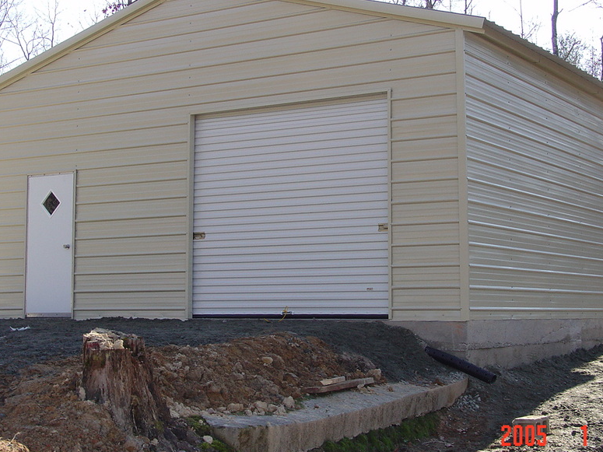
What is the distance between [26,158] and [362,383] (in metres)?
7.35

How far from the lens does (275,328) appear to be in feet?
26.0

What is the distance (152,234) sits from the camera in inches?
422

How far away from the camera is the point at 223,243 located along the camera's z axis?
10.3 m

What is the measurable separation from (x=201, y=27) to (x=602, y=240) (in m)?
6.85

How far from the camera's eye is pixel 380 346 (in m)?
8.04

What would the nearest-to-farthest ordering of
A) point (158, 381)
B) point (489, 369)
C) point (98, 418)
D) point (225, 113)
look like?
point (98, 418) → point (158, 381) → point (489, 369) → point (225, 113)

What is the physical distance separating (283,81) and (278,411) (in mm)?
5374

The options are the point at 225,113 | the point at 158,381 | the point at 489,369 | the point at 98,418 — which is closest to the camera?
the point at 98,418

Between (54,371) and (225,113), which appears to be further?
(225,113)

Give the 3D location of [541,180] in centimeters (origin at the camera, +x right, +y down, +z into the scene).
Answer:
(320, -60, 1022)

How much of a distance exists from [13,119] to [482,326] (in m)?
7.90

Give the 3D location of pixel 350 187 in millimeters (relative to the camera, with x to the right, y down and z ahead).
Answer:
(604, -480, 9454)

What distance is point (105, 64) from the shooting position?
37.4 ft

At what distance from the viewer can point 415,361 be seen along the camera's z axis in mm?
8087

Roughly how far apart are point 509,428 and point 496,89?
4.27 m

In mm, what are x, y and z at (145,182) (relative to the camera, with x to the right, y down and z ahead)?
(-2203, -615, 10836)

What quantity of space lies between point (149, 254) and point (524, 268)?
16.5 ft

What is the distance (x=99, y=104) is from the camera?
37.1 feet

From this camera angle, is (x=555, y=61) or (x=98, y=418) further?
(x=555, y=61)

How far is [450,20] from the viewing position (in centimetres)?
872

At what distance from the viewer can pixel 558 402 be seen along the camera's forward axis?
7.96m

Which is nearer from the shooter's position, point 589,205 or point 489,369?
point 489,369
